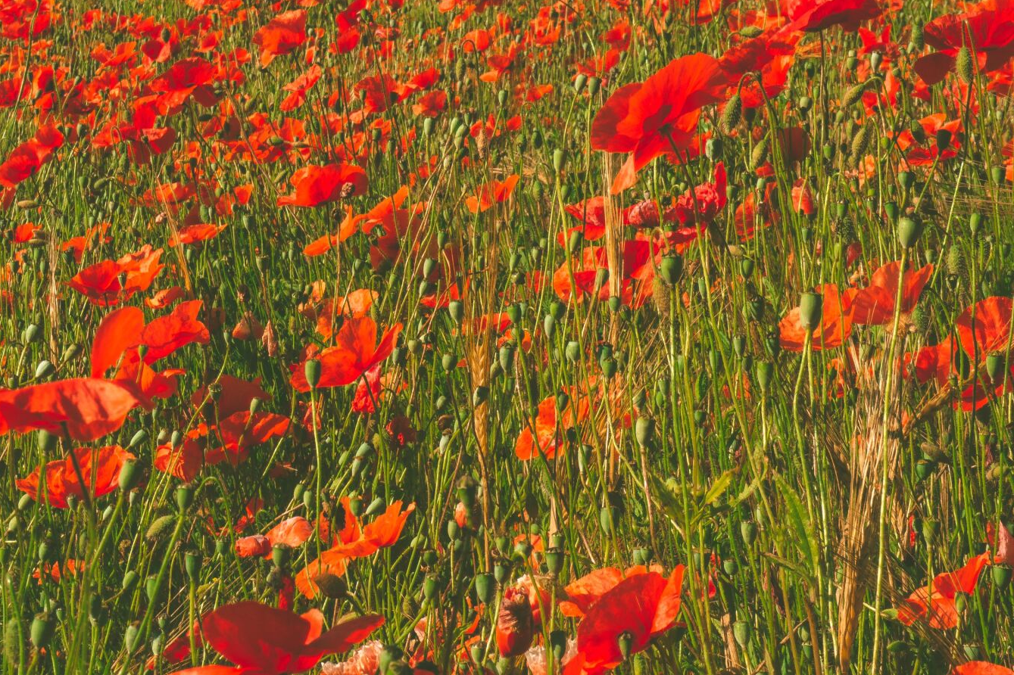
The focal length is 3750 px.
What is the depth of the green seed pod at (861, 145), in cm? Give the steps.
Edges: (870, 124), (852, 161)
Actual span ≈ 2.1 cm
Span in the image = sqrt((870 - 852)^2 + (161 - 124)^2) = 41 px
Depth = focal length * actual span / span in the image = 3750 * 2.1 / 41 = 192.1 cm
